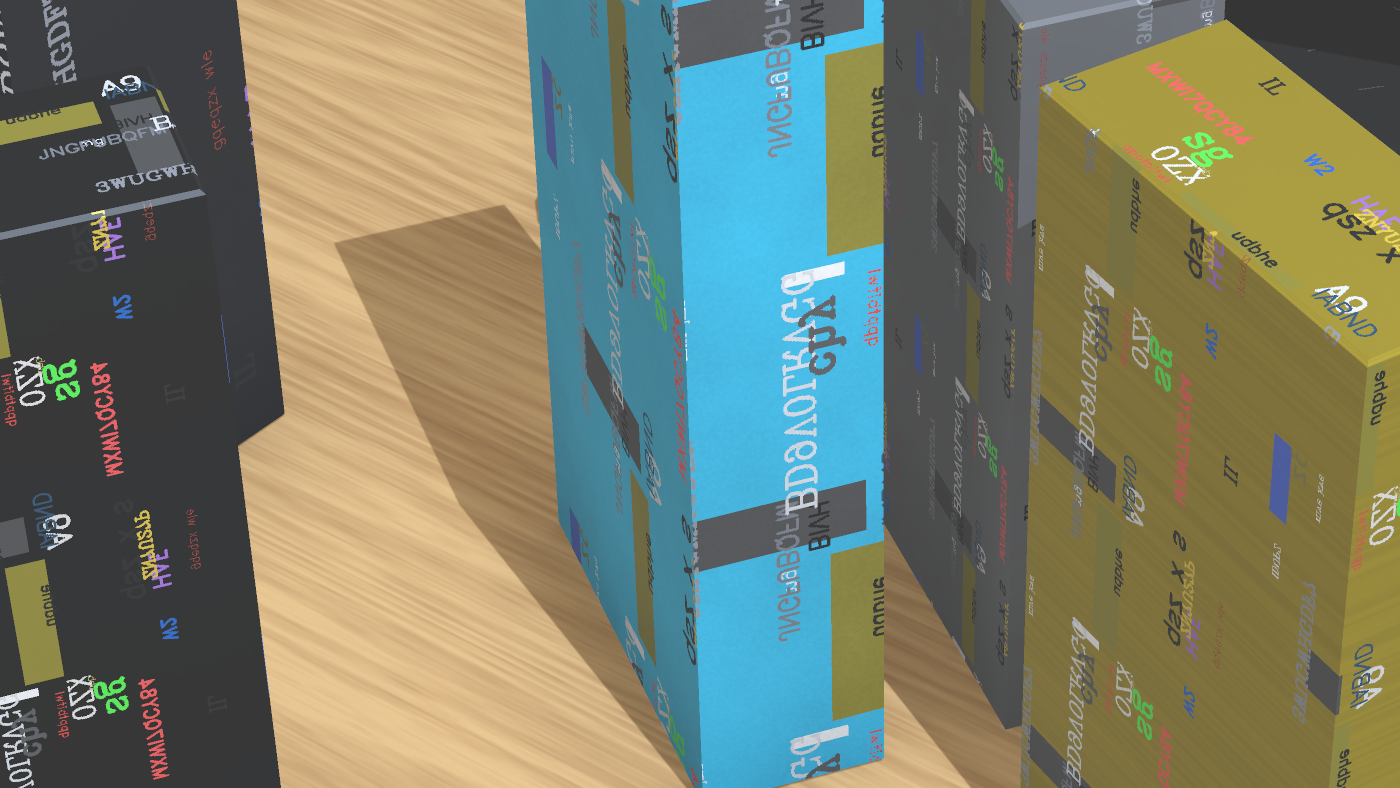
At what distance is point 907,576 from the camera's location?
2.780 feet

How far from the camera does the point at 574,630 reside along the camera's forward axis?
0.84m

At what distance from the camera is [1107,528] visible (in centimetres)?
70.8

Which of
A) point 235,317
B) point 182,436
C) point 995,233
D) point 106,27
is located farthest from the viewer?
point 235,317

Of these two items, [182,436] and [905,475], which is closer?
[182,436]

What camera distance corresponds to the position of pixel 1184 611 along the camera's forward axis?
693 mm

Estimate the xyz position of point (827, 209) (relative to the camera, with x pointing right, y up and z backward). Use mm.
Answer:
(22, 32, -718)

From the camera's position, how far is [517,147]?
38.27 inches

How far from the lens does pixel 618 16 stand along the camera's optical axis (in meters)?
0.72

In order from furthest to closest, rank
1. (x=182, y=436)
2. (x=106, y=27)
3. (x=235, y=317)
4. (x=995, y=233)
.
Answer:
(x=235, y=317), (x=106, y=27), (x=995, y=233), (x=182, y=436)

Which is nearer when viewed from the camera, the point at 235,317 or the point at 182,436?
the point at 182,436

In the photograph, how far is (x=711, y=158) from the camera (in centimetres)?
70.2

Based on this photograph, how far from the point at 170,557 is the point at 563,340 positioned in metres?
0.14

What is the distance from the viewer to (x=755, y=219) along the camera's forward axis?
71.4cm

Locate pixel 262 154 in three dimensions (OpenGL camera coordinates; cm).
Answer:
(-10.3, 5.7, -97.3)

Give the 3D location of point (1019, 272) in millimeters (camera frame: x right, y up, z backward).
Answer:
(57, 22, -740)

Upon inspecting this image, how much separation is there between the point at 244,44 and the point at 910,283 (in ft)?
0.87

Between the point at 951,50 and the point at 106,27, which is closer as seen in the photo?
the point at 951,50

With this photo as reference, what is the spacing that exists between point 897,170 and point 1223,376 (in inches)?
6.00

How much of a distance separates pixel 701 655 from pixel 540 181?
10.2 centimetres

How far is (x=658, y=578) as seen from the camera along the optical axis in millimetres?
787

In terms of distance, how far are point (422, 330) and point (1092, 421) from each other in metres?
0.25

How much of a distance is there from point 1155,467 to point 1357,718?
5.5 cm
